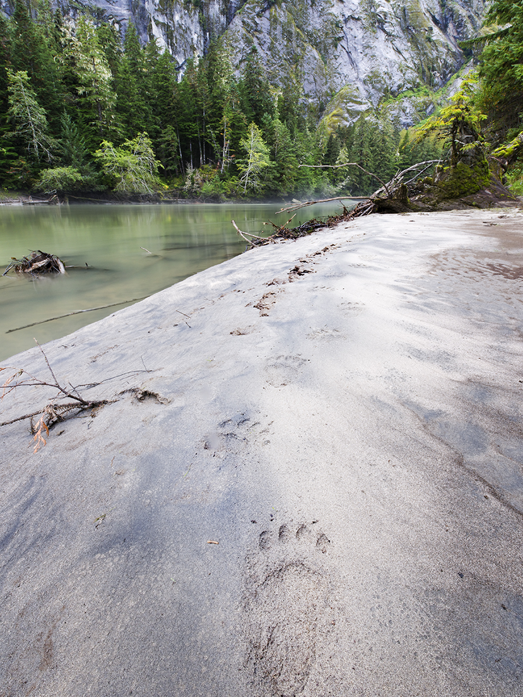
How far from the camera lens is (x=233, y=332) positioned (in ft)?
6.76

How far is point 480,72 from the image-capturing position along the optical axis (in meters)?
10.8

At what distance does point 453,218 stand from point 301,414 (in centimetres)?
599

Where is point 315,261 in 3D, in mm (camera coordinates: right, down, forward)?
(561, -904, 3442)

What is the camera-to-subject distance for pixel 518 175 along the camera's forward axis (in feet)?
31.6

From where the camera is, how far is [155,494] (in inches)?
39.3

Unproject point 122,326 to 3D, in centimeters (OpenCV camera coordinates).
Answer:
(-133, -21, 320)

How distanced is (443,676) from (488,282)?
8.28 feet

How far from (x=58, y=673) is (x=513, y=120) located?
15772 millimetres

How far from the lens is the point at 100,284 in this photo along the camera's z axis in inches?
220

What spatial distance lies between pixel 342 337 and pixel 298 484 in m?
0.90

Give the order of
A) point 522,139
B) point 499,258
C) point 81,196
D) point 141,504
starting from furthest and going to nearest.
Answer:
point 81,196, point 522,139, point 499,258, point 141,504

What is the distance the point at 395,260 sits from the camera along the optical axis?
3064mm

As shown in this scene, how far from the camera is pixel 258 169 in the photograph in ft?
108

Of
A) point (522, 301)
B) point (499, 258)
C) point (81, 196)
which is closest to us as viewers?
point (522, 301)

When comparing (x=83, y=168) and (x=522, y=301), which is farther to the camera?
(x=83, y=168)

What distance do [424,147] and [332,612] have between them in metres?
63.3

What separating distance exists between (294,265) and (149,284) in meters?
3.05

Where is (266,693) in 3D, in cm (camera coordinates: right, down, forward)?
(1, 60, 58)

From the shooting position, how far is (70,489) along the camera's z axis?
3.60ft

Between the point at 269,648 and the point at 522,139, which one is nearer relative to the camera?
the point at 269,648

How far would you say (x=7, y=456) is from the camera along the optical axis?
139cm

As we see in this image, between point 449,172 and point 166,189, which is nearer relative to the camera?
point 449,172
